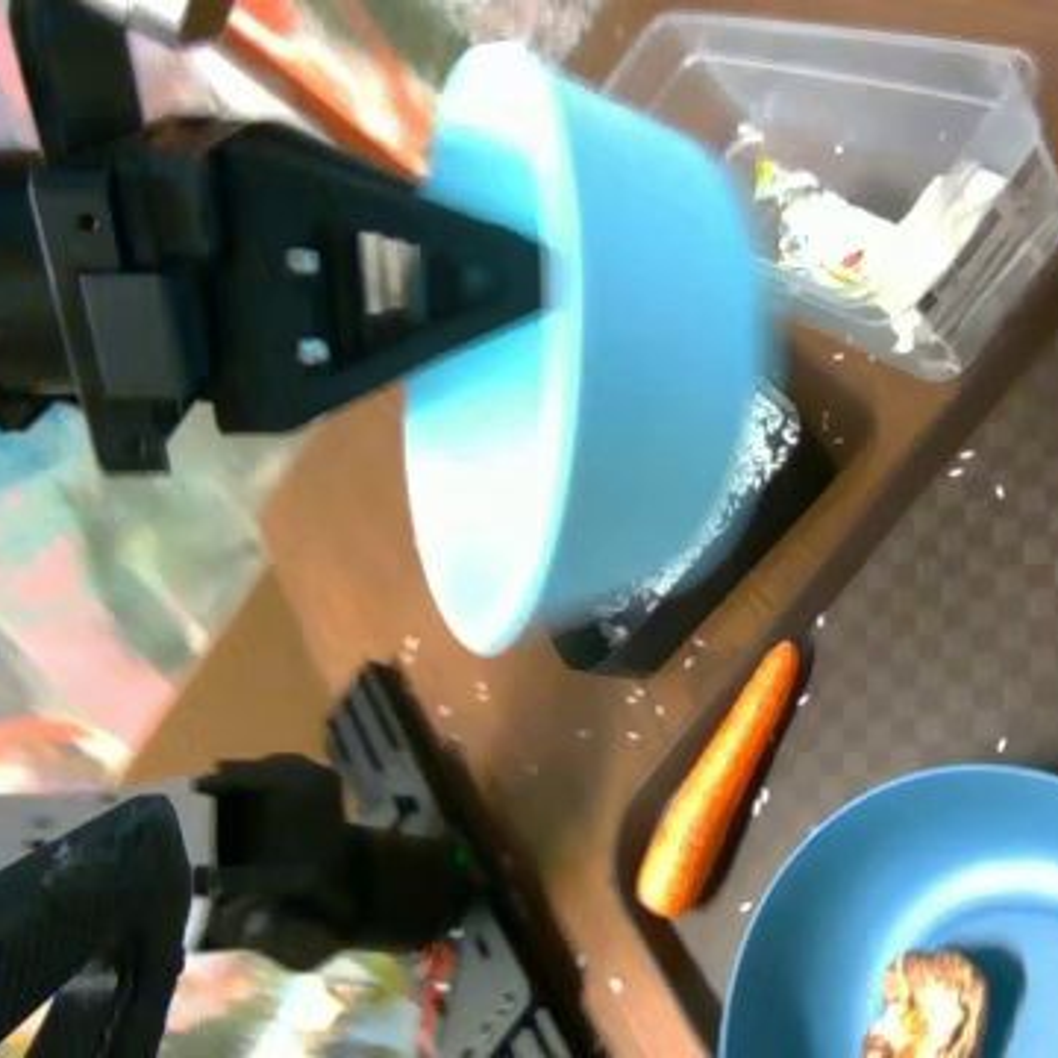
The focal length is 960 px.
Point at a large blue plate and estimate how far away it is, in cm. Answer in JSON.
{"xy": [977, 856], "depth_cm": 36.2}
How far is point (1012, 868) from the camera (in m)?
0.356
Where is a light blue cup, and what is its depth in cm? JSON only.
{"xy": [571, 421], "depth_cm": 14.9}
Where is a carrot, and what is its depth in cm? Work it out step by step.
Position in the image: (700, 809)
Endpoints: (656, 912), (777, 644)
Size in pixels = √((777 − 656)² + (912 − 644)²) = 294 px
Actual size ≈ 13.6 cm
Distance from the camera = focal length × actual size / size in pixels = 960 × 13.6 / 294 = 44.4 cm
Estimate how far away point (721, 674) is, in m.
0.498
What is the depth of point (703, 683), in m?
0.504
